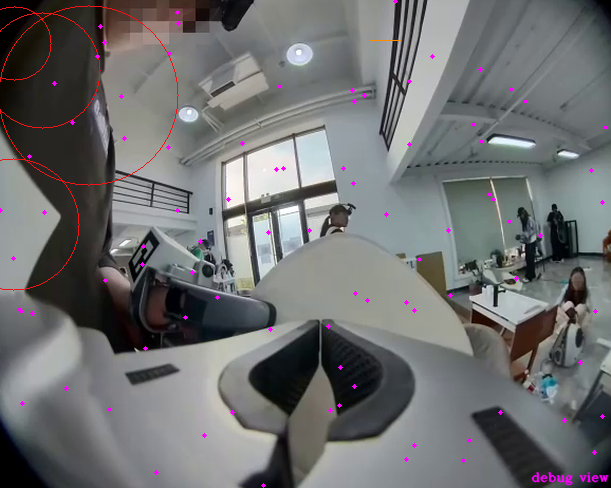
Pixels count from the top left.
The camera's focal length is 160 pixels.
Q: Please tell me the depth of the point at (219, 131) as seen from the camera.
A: about 13.1 ft
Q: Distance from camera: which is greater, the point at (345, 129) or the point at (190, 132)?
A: the point at (190, 132)
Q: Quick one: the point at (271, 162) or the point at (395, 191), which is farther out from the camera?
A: the point at (271, 162)
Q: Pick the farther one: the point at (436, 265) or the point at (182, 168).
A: the point at (182, 168)
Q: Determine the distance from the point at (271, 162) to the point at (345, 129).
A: about 7.2 ft
